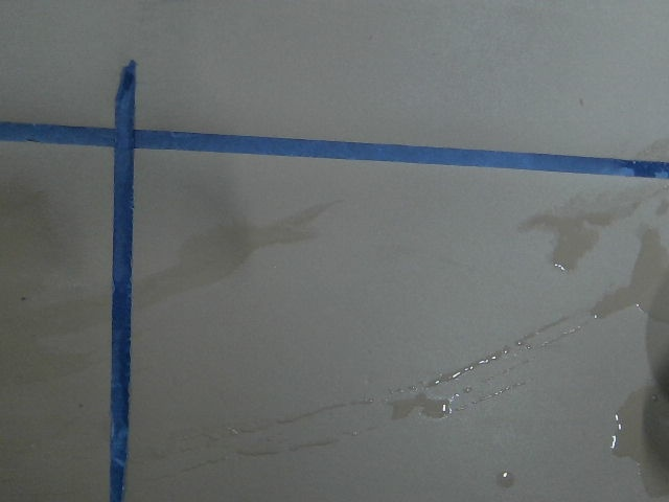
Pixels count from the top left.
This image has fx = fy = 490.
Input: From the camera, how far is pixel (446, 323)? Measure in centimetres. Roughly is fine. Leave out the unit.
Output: 29
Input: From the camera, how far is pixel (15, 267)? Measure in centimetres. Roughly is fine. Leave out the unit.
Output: 26
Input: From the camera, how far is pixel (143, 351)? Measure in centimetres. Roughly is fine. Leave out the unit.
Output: 27
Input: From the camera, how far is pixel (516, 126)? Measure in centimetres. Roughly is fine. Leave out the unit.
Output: 29
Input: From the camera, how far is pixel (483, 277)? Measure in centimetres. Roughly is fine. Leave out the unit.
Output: 30
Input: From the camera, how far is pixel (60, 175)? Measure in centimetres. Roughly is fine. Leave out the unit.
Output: 26
